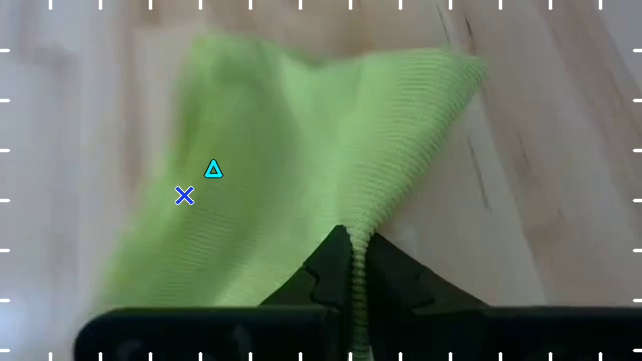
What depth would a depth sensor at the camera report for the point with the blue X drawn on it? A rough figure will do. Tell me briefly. It's 16 cm away.
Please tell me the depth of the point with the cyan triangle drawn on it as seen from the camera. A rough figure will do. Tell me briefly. That's 16 cm.
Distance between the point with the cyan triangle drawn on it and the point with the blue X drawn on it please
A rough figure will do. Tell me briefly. My estimate is 2 cm.
